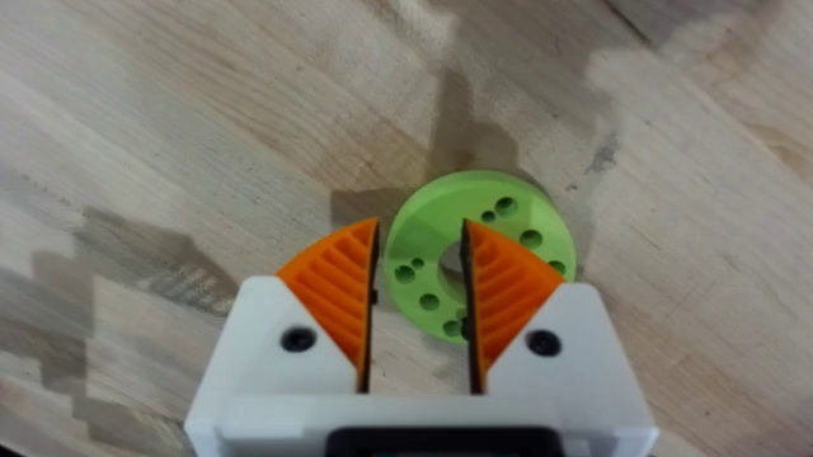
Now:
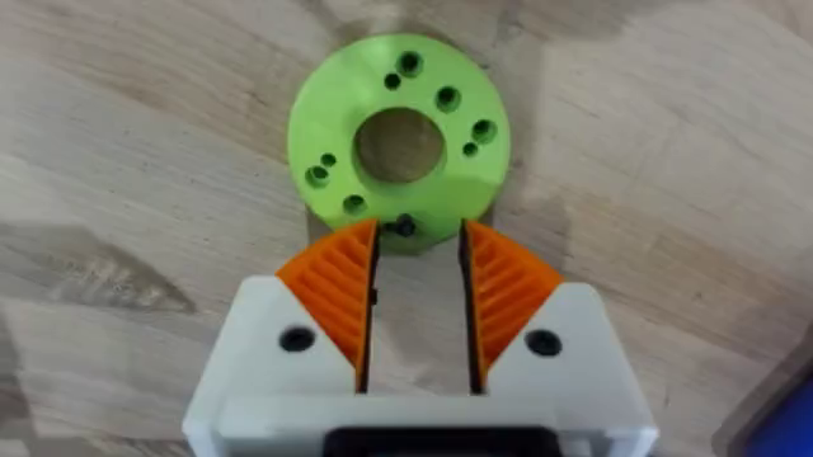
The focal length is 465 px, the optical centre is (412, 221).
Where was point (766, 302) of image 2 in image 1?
[764, 433]
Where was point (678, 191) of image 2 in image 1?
[712, 323]
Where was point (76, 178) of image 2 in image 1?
[195, 195]
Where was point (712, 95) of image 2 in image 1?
[762, 253]
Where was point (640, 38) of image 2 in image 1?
[714, 194]
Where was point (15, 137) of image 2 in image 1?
[154, 152]
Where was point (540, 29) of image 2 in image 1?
[630, 168]
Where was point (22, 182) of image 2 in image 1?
[147, 188]
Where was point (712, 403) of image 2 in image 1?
out of view
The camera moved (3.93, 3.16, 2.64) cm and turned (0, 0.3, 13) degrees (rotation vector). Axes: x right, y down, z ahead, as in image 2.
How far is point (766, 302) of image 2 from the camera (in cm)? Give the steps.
In image 1: (764, 433)
Lens distortion: small
Without the rotation = (764, 433) rotated by (0, -0.3, -13) degrees = (799, 348)
Parallax in y = 348 − 302 = 46 px
Pixels from centre = 348 − 221 = 127 px
Depth = (focal length × move down − pixels from centre × move ahead) ÷ parallax = (465 × 3.16 − 127 × 2.64) ÷ 46 = (1469.4 − 335.28) ÷ 46 = 1134.12 ÷ 46 = 24.7 cm
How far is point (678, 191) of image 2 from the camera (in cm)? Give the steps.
In image 1: (712, 323)
Lens distortion: small
Without the rotation = (712, 323) rotated by (0, -0.3, -13) degrees = (724, 253)
Parallax in y = 253 − 191 = 62 px
Pixels from centre = 253 − 221 = 32 px
Depth = (focal length × move down − pixels from centre × move ahead) ÷ parallax = (465 × 3.16 − 32 × 2.64) ÷ 62 = (1469.4 − 84.48) ÷ 62 = 1384.92 ÷ 62 = 22.3 cm
